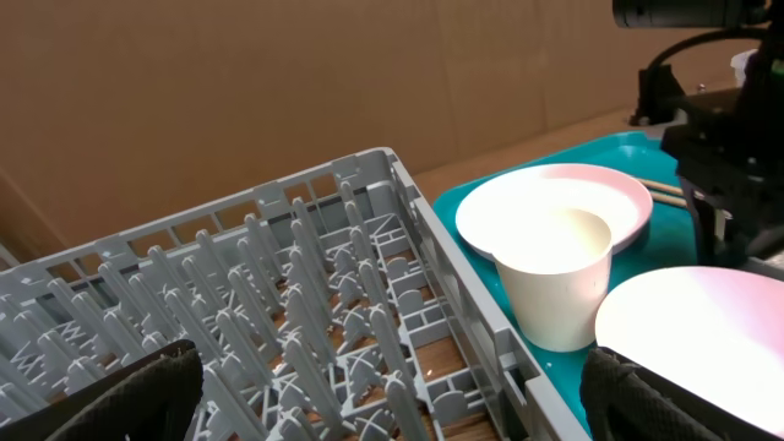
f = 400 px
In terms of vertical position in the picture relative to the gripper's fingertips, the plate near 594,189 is further up.
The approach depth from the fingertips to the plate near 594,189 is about 32.2 cm.
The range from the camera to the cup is 28.2 cm.
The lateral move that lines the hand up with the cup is 11.5 cm to the right.
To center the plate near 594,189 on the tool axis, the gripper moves 21.3 cm to the right and 8.2 cm down.
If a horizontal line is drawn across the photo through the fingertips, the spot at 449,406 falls below it.
